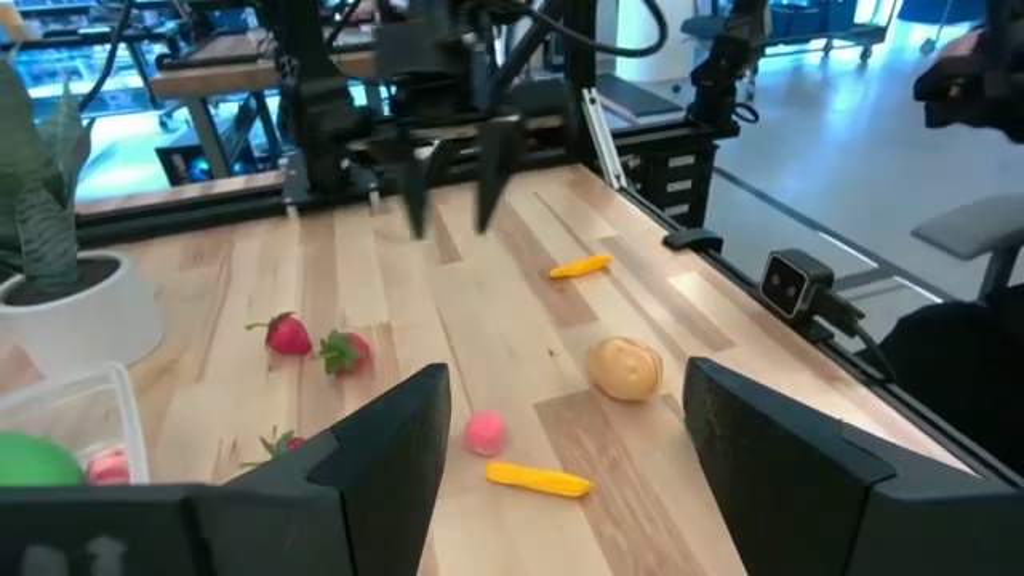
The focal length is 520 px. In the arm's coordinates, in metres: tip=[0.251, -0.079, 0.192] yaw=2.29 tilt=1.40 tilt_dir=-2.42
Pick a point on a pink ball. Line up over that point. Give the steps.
Pink ball: pixel (485, 426)
Going straight down, the gripper lands: below the picture
Gap right in the picture ≈ -0.039 m
Gap up in the picture ≈ 0.165 m
Picture right, in the arm's axes = (cos(yaw), sin(yaw)) = (cos(2.29), sin(2.29)) = (-0.659, 0.752)
Picture up, in the arm's axes = (-sin(yaw), cos(yaw)) = (-0.752, -0.659)
Move = gap right * picture right + gap up * picture up = -0.039 * (-0.659, 0.752) + 0.165 * (-0.752, -0.659) = (-0.098, -0.138) m
Goal = tip + move = (0.251, -0.079) + (-0.098, -0.138) = (0.153, -0.217) m
Distance to move = sqrt((-0.098)^2 + (-0.138)^2) = 0.169 m
Already lined up (within 0.02 m)? 0.169 >= 0.02, so no
